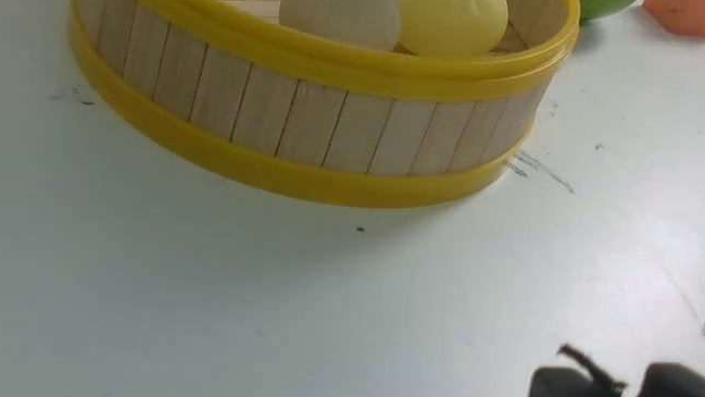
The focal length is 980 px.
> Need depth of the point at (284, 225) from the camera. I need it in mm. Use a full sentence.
The point at (284, 225) has a depth from the camera of 372 mm.
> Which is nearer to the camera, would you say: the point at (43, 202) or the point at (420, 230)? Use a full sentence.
Of the two, the point at (43, 202) and the point at (420, 230), the one nearest the camera is the point at (43, 202).
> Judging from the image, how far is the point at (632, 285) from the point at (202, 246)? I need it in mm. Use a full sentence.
The distance from the point at (632, 285) to the point at (202, 246) is 177 mm.
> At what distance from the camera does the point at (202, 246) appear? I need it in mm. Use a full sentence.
Looking through the camera, the point at (202, 246) is about 349 mm away.
